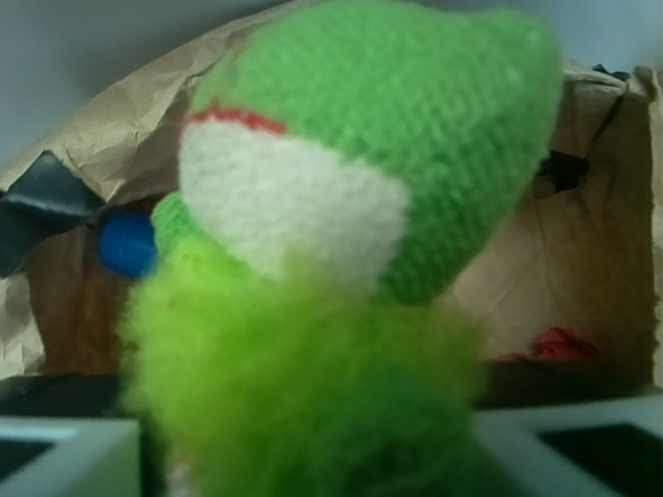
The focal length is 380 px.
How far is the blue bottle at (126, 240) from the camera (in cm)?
19.9
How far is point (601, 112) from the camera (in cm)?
10.7
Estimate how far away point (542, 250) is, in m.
0.195
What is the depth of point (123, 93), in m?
0.115
